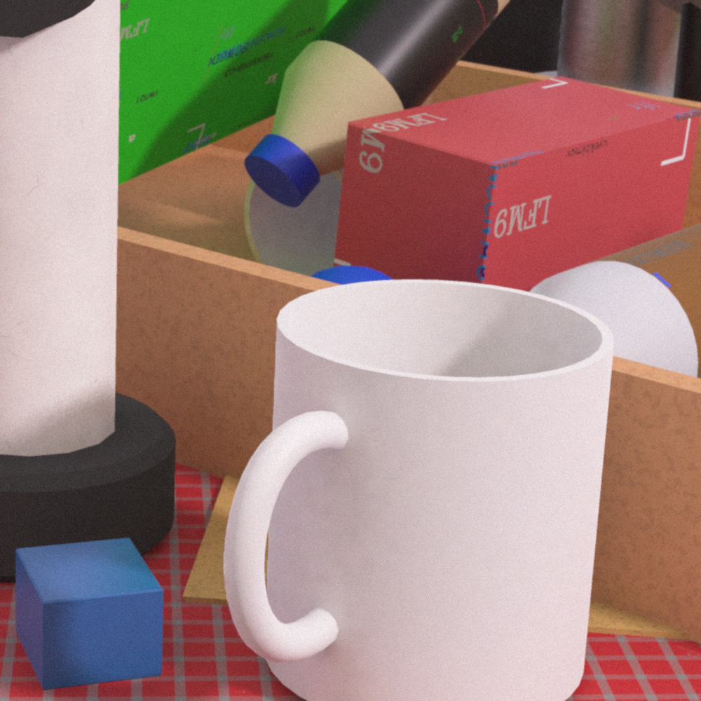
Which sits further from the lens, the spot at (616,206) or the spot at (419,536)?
the spot at (616,206)
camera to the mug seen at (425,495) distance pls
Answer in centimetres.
50.4 centimeters
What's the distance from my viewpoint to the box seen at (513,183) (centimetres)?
75.6 centimeters
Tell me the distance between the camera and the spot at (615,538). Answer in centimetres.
59.6 centimeters
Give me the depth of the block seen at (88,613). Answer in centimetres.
53.6 centimeters
